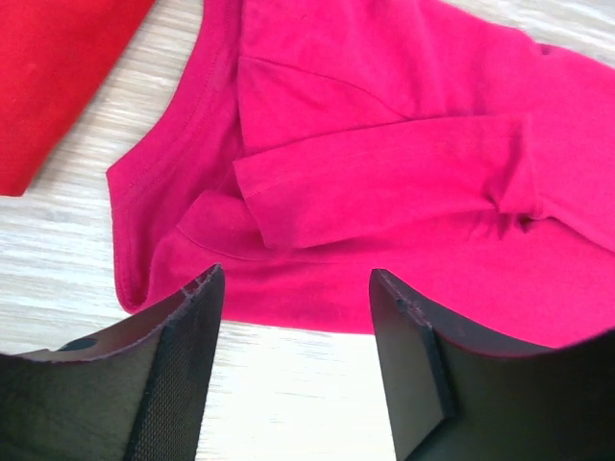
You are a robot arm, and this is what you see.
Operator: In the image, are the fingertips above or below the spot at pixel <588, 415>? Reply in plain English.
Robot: In the image, the fingertips are above the spot at pixel <588, 415>.
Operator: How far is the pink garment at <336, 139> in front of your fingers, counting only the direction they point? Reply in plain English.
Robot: 100 mm or so.
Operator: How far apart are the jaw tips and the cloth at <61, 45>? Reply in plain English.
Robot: The fingertips are 161 mm from the cloth at <61, 45>.
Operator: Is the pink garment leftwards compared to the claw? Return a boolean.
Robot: False
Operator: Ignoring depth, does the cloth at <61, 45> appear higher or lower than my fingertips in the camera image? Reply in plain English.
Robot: In the camera image, the cloth at <61, 45> appears higher than the fingertips.
